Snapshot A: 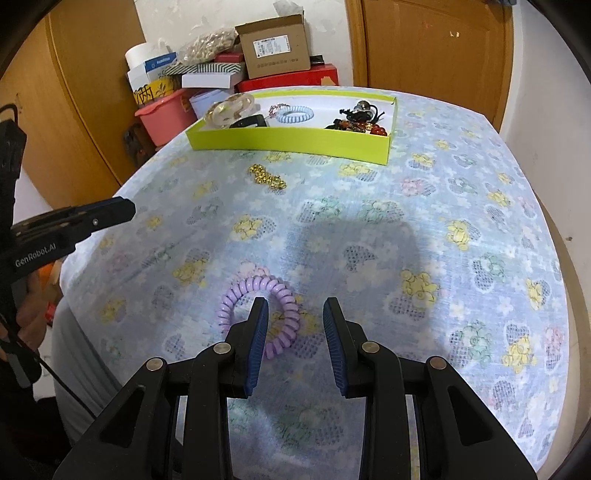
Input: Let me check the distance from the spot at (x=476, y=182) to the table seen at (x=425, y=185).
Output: About 72 mm.
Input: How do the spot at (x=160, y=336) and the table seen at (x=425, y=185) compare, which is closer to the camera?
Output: The spot at (x=160, y=336).
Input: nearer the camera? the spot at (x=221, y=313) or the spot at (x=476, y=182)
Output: The spot at (x=221, y=313).
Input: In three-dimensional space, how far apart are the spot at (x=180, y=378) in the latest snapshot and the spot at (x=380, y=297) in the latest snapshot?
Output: About 115 mm.
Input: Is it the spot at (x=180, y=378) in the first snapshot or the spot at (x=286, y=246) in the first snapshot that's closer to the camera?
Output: The spot at (x=180, y=378) in the first snapshot.
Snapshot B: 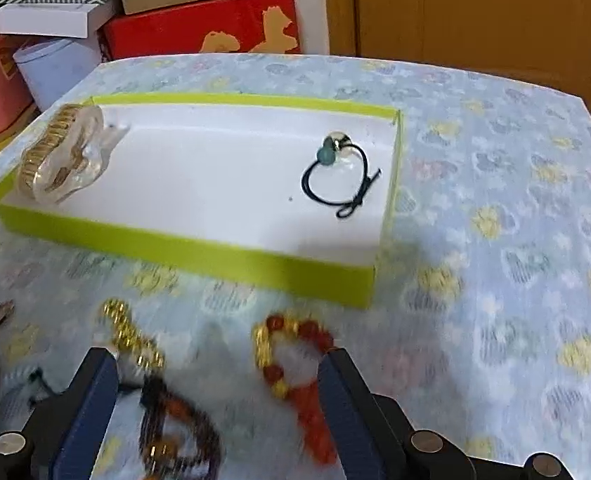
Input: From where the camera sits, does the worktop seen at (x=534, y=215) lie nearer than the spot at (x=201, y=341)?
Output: Nope.
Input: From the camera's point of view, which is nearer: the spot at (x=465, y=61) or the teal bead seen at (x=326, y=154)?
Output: The teal bead seen at (x=326, y=154).
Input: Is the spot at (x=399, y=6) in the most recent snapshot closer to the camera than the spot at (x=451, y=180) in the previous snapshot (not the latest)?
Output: Nope.
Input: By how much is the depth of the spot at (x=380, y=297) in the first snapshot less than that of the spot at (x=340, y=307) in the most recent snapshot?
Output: 95 mm.
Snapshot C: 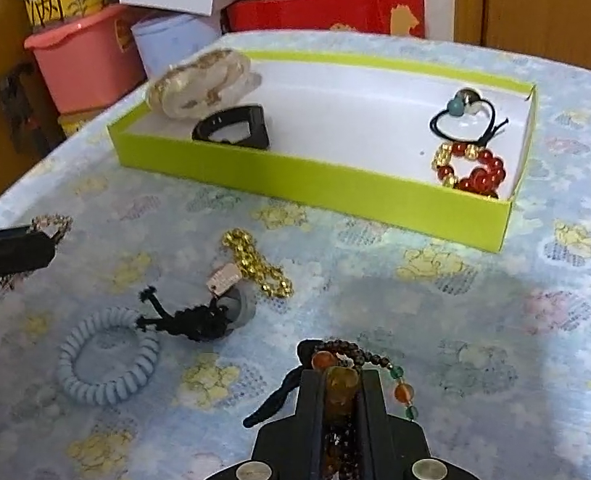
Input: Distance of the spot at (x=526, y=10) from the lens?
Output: About 823 mm.
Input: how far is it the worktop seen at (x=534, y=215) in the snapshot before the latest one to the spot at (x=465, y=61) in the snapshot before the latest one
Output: About 916 mm.
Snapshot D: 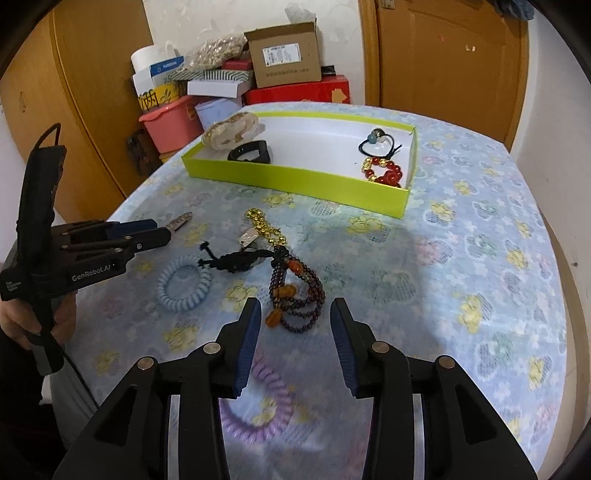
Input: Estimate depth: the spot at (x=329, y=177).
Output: About 187 mm.
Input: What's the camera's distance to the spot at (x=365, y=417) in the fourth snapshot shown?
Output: About 98 mm.
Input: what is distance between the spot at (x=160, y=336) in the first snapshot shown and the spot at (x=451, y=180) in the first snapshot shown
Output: About 288 mm.
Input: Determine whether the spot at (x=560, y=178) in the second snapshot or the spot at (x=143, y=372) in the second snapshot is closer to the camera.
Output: The spot at (x=143, y=372) in the second snapshot.
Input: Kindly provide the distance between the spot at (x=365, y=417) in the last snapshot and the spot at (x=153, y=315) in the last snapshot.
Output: About 174 mm.
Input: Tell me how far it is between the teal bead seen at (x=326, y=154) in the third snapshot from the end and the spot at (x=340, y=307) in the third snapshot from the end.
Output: About 118 mm.
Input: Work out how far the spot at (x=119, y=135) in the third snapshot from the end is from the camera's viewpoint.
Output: About 359 mm.
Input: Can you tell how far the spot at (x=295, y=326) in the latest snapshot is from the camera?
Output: About 141 mm.
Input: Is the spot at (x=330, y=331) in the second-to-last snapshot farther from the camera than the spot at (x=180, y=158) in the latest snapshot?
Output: Nope.
